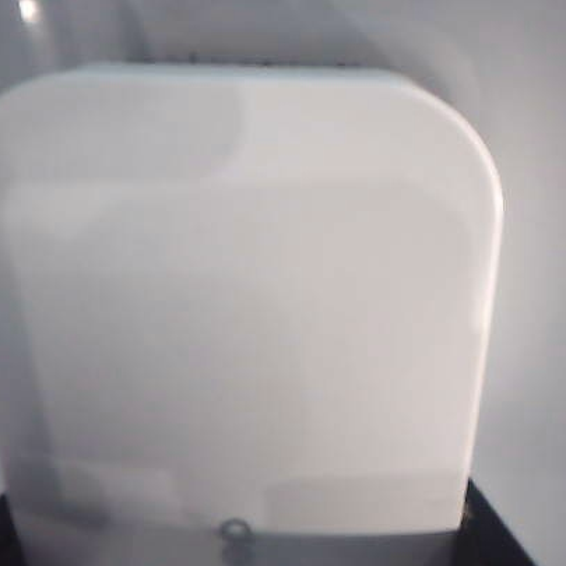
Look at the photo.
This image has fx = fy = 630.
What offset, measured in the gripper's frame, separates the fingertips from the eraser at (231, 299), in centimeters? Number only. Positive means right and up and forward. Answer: (0.0, 3.6, 0.0)
